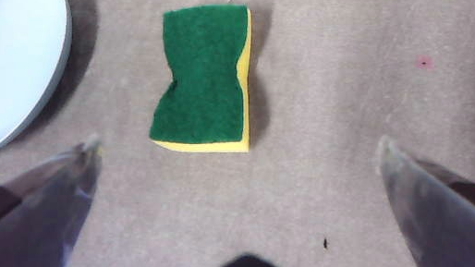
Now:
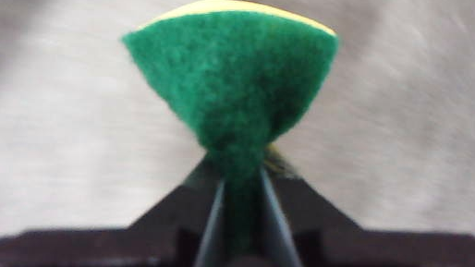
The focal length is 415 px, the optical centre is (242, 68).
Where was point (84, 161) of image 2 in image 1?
[111, 123]
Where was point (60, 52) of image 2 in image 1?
[95, 75]
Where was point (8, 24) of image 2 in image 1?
[70, 69]
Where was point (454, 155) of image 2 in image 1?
[285, 64]
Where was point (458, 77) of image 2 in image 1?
[279, 28]
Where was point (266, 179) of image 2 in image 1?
on the gripper
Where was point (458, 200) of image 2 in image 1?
[293, 84]
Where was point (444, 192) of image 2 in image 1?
[285, 83]
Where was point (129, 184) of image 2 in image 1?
[134, 127]
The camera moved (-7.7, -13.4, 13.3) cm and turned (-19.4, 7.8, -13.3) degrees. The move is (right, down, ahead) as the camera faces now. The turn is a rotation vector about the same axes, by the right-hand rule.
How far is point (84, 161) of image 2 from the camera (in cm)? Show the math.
In image 1: (111, 123)
Lens distortion: small
Without the rotation = (111, 123) rotated by (19.4, -7.8, 13.3) degrees = (48, -61)
Parallax in y = -61 - 161 = -222 px
Pixels from centre = -61 - 68 = -129 px
Depth = (focal length * move down - pixels from centre * move ahead) / parallax = (415 * (-13.4) - (-129) * 13.3) / (-222) = (-5561 - (-1715.7)) / (-222) = -3845.3 / (-222) = 17.3 cm
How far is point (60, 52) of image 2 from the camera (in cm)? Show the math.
In image 1: (95, 75)
Lens distortion: small
Without the rotation = (95, 75) rotated by (19.4, -7.8, 13.3) degrees = (35, -121)
Parallax in y = -121 - 52 = -173 px
Pixels from centre = -121 - 68 = -189 px
Depth = (focal length * move down - pixels from centre * move ahead) / parallax = (415 * (-13.4) - (-189) * 13.3) / (-173) = (-5561 - (-2513.7)) / (-173) = -3047.3 / (-173) = 17.6 cm
